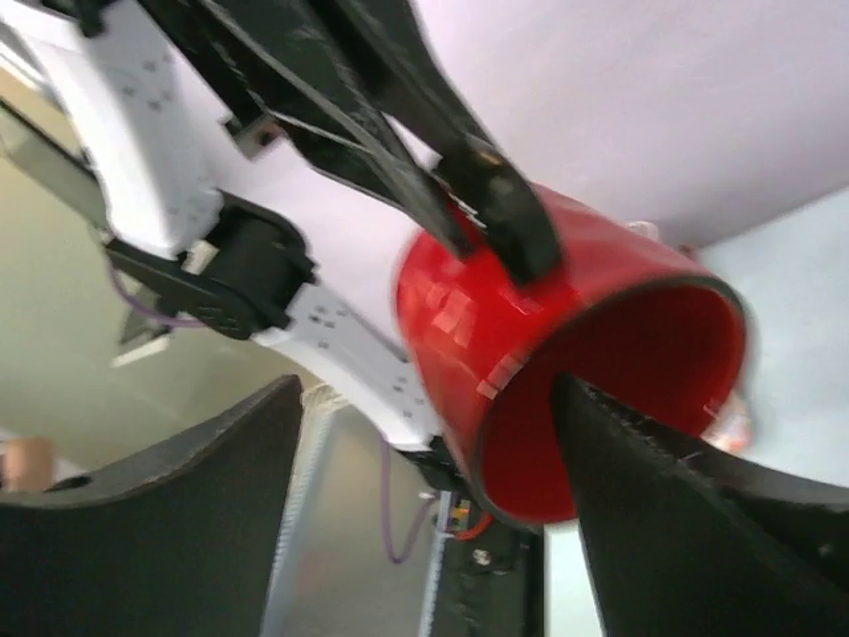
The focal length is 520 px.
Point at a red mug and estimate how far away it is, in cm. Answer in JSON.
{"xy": [632, 317], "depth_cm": 18.2}
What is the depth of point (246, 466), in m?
0.10
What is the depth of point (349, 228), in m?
0.78
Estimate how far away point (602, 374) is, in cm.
19.2
